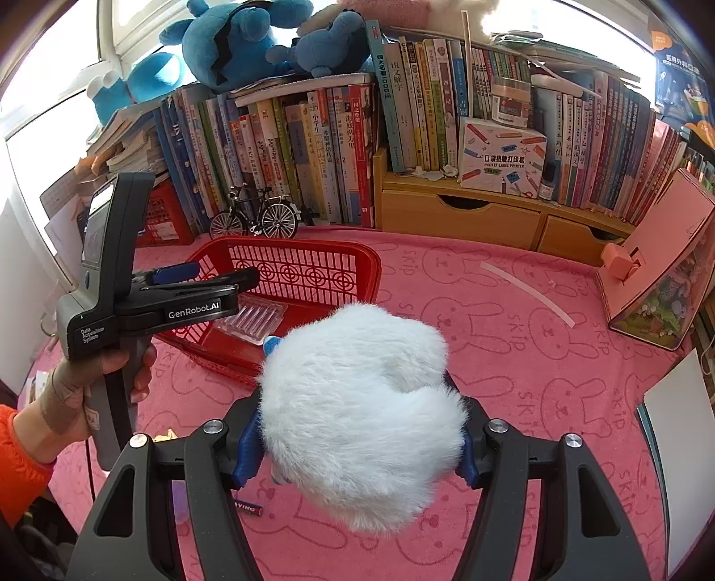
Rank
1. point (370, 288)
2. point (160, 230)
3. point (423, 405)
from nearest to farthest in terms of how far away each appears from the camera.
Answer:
point (423, 405)
point (370, 288)
point (160, 230)

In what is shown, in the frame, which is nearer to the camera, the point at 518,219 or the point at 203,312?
the point at 203,312

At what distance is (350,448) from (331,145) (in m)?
0.40

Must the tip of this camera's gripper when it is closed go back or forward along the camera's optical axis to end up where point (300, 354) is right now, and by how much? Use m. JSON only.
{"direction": "back", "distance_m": 0.038}

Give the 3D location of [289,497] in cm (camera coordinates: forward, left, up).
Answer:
(18.0, 5.5, -16.2)

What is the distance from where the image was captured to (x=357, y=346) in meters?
0.09

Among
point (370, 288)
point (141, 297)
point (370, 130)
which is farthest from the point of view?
point (370, 130)

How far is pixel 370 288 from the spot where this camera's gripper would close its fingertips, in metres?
0.10

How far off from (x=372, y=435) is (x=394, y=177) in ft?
1.21

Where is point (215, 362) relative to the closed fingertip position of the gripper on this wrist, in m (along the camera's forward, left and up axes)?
(0.053, 0.106, -0.009)

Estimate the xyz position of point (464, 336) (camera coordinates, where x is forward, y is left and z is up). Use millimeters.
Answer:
(276, -115, -38)

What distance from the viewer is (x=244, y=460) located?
6.8 centimetres

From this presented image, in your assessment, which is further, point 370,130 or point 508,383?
point 370,130

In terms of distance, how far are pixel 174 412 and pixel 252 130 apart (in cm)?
40.7

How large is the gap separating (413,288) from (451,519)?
0.26 meters

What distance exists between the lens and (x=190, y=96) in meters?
0.28

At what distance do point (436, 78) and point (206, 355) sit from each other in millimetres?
419

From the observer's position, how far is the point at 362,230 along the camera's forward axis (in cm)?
41.3

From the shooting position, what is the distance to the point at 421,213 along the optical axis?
0.36m

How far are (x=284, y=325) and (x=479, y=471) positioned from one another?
0.27m

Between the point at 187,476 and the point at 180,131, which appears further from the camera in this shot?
the point at 180,131

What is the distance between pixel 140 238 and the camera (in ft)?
1.58

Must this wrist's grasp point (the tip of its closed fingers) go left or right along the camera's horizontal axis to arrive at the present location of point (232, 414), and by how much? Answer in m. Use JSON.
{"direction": "left", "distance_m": 0.045}

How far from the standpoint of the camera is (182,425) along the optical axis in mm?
222

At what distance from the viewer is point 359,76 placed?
0.26m

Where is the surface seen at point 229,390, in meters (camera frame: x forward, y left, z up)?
(0.250, 0.131, -0.092)

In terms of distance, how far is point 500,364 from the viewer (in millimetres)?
249
